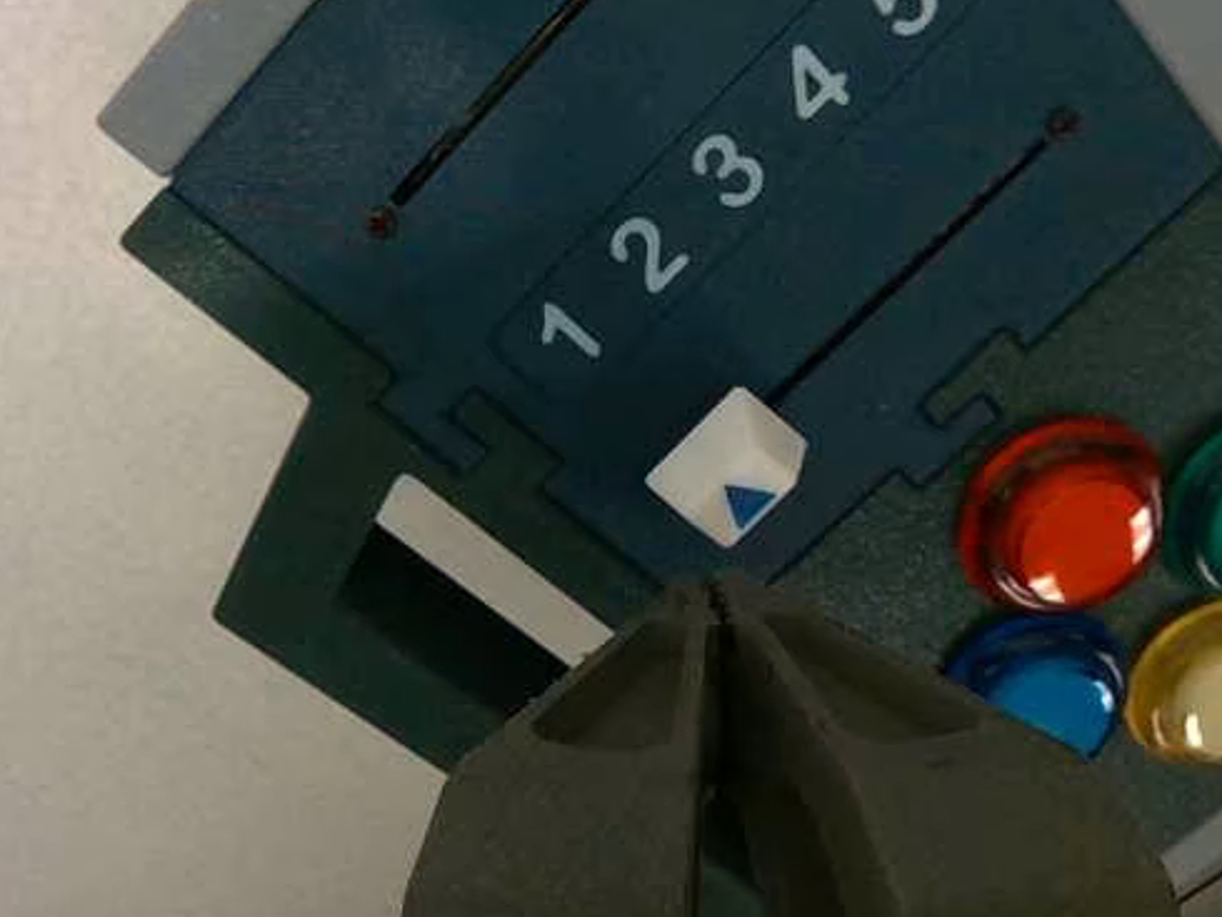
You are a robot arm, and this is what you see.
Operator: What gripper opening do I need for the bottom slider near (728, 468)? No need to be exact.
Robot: 19 mm.
